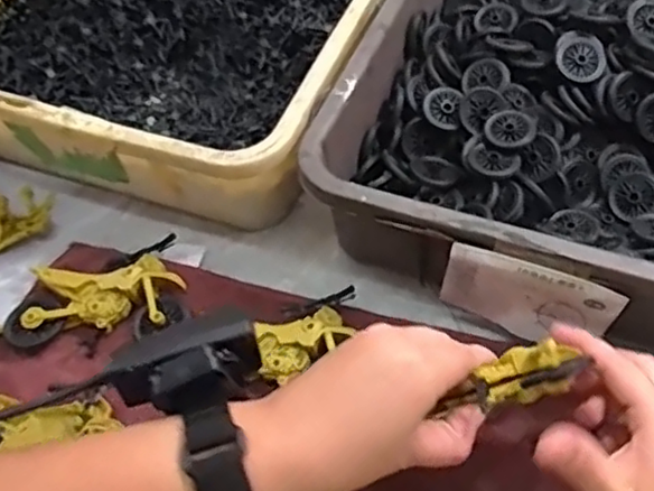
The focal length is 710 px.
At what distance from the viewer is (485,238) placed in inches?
15.94

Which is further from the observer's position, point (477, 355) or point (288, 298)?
point (288, 298)

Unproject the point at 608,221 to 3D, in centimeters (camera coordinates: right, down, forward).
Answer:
(20.5, -1.7, 49.7)

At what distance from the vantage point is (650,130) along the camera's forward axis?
1.635ft

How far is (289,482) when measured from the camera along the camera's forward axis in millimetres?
333

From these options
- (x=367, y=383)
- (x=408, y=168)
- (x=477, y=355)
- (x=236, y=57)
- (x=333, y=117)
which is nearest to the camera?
(x=367, y=383)

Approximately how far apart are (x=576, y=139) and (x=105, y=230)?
0.362 meters

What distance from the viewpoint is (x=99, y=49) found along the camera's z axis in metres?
0.636

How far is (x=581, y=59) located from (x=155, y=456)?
0.393 meters

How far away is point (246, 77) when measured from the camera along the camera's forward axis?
61.6cm

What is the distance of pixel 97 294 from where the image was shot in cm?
49.8

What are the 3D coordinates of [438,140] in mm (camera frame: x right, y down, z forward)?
(86, -81, 534)

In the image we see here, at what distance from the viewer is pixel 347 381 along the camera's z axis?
0.341 meters

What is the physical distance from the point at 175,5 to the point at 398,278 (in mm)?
329

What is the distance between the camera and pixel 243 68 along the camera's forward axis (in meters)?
0.618

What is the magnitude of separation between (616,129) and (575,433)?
0.281 m

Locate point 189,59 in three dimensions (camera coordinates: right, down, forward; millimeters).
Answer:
(-120, -164, 627)

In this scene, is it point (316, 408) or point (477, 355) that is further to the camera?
point (477, 355)

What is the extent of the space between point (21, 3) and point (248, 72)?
0.217 metres

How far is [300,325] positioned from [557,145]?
0.224 m

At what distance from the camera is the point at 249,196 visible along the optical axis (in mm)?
510

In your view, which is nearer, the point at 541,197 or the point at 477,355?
the point at 477,355

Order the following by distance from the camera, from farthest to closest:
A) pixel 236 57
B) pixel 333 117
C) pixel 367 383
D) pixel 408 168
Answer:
pixel 236 57
pixel 408 168
pixel 333 117
pixel 367 383
